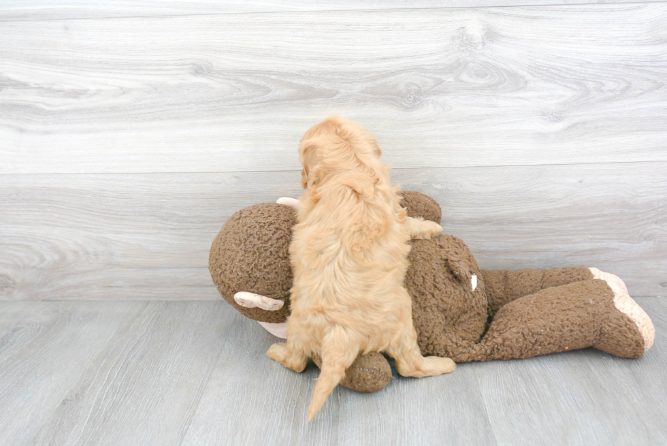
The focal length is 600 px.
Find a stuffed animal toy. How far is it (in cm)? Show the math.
Location: (440, 297)
Edges: (209, 259), (651, 331)
Size in pixels = √((651 − 209)² + (331 − 259)²) = 448 px
Actual size ≈ 56.5 cm
Depth = focal length × actual size / size in pixels = 600 × 56.5 / 448 = 75.7 cm
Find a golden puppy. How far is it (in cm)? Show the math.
Location: (351, 263)
Edges: (314, 414), (341, 118)
Size in pixels = √((341 − 314)² + (414 − 118)²) = 297 px
Actual size ≈ 34.4 cm
Depth = focal length × actual size / size in pixels = 600 × 34.4 / 297 = 69.5 cm
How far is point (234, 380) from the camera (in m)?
0.768
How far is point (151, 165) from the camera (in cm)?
89.7
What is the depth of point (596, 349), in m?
0.782
